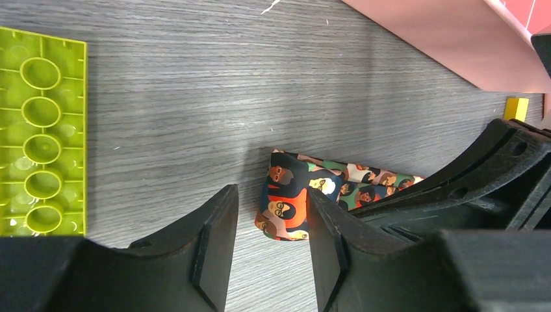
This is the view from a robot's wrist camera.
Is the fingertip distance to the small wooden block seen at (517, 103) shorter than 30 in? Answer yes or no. yes
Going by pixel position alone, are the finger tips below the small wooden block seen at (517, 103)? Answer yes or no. yes
